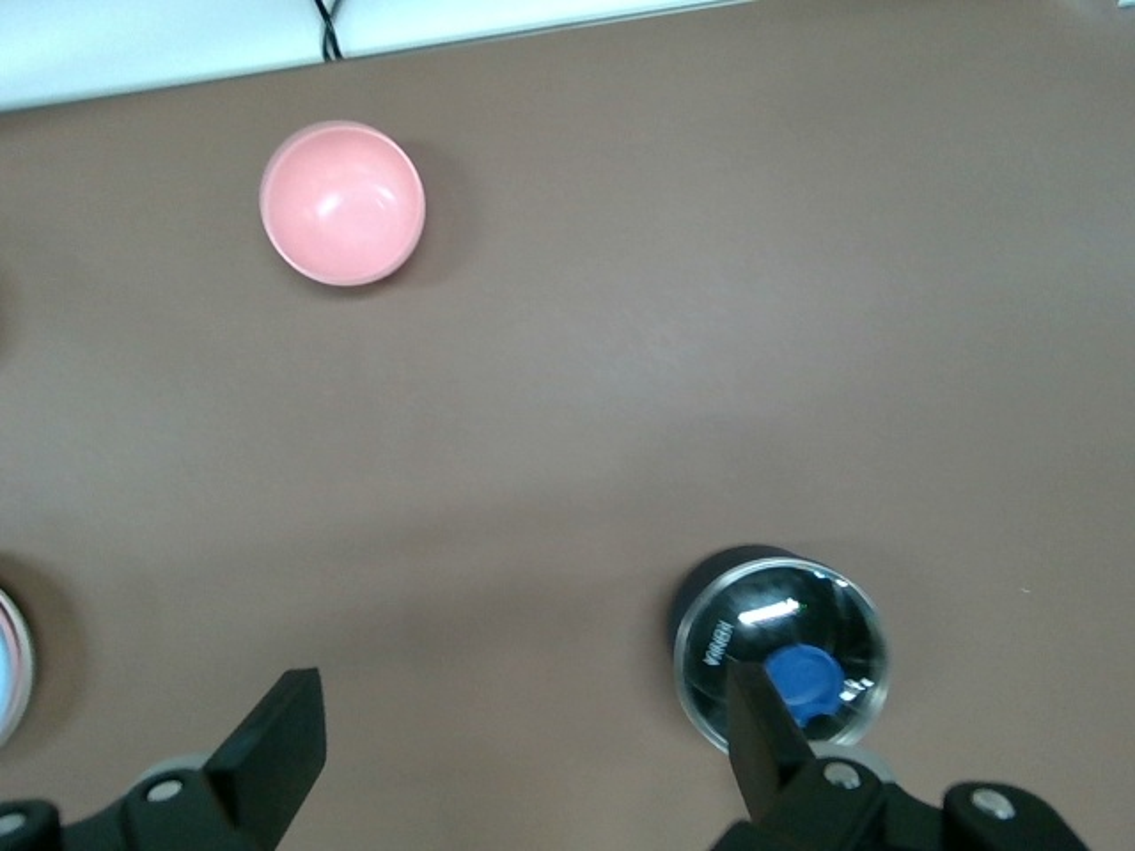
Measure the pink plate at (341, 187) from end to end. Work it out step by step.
Physical span ≈ 14.2 cm
Opposite edges: (283, 144), (402, 263)
Apparent span = √((402 - 283)² + (263 - 144)²) = 168 px
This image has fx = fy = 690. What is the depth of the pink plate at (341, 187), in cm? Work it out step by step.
Depth = focal length × physical span / apparent span = 690 × 14.2 / 168 = 58.3 cm
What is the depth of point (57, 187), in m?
0.63
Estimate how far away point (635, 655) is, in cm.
63.7
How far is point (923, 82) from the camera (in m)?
0.63
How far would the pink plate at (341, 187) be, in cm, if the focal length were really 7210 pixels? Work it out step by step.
Depth = focal length × physical span / apparent span = 7210 × 14.2 / 168 = 609.4 cm
